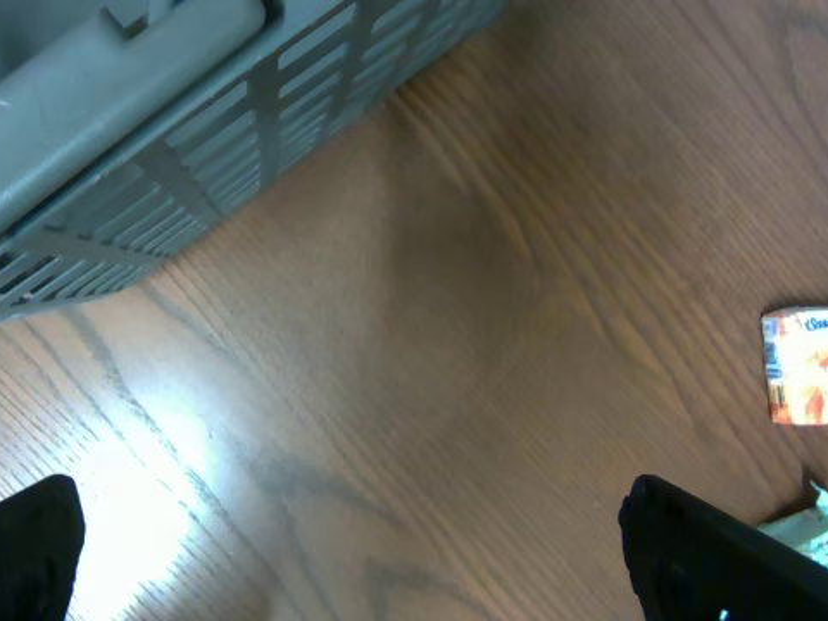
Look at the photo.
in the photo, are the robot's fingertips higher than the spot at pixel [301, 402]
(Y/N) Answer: N.
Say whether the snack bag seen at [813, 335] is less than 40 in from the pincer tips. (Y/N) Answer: Y.
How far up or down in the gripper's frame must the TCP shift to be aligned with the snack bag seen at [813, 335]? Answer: Down: 3.8 in.
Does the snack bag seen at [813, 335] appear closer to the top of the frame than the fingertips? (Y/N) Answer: Y.
